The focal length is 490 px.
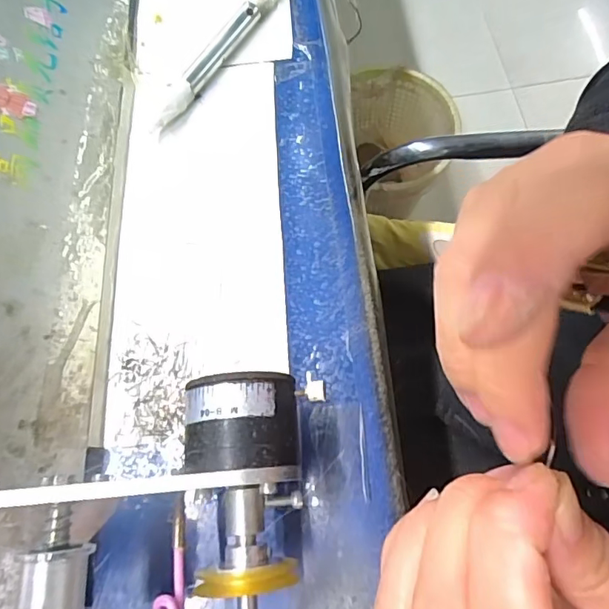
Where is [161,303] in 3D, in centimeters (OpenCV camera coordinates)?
(-7.9, -0.1, 27.8)

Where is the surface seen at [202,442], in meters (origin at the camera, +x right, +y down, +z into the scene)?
(-0.038, 0.052, 0.193)

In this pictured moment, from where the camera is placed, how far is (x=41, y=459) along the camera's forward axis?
0.756 feet

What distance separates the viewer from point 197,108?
0.318 metres

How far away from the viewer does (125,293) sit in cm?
28.1

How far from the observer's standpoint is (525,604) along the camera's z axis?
11.0 cm

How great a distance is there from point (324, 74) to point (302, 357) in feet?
0.628

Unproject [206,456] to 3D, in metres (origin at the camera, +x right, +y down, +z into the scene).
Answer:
(-0.036, 0.056, 0.190)

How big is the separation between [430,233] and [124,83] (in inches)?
14.33

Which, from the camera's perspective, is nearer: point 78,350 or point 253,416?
point 253,416

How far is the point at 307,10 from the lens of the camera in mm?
338

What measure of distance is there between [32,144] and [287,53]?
6.79 inches

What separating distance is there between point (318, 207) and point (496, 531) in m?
0.207

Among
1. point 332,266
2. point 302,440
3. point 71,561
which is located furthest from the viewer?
point 332,266

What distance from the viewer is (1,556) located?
0.181 metres

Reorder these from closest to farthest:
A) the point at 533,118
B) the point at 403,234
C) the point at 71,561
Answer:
the point at 71,561, the point at 403,234, the point at 533,118

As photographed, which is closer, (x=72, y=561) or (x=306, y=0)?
(x=72, y=561)

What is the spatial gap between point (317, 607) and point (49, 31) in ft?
1.126

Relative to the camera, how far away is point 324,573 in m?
0.230

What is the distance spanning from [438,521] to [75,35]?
333 millimetres

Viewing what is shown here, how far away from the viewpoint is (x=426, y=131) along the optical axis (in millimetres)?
973

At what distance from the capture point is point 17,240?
9.78 inches

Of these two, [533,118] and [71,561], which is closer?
[71,561]
